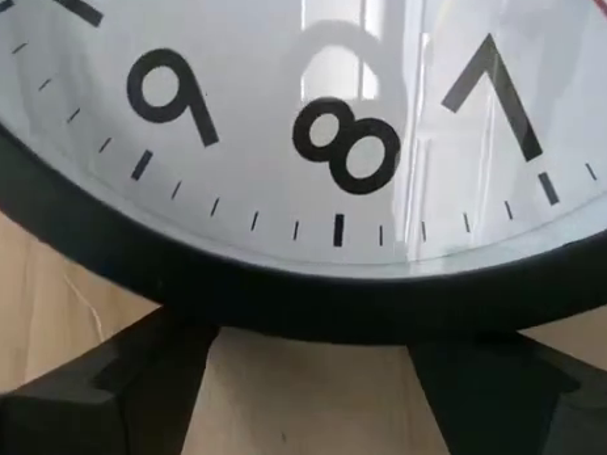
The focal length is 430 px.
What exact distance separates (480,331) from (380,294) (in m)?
0.020

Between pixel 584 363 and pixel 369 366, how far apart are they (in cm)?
4.3

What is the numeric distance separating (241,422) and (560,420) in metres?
0.064

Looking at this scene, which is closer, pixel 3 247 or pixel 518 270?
pixel 518 270

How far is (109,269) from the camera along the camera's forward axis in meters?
0.073

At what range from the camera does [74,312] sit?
0.096 metres

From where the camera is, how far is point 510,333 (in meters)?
0.079

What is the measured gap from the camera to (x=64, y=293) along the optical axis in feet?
0.316

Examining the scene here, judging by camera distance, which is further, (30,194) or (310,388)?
(310,388)

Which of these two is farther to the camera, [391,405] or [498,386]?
[391,405]

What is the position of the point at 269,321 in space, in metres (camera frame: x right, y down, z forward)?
(-0.006, 0.017, 0.074)

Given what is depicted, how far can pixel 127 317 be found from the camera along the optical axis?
97 millimetres

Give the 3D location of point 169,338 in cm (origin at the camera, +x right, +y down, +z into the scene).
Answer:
(-2.3, 1.9, 7.2)

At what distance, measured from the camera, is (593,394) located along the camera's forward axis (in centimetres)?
6.0

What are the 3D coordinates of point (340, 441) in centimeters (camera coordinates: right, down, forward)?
(0.8, 4.9, 9.8)

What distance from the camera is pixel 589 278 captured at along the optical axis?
2.91 inches

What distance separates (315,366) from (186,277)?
0.138ft

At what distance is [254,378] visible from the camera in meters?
0.098

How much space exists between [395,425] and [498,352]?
38mm

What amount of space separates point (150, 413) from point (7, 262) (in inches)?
2.45

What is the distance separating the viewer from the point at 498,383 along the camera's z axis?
0.237 feet
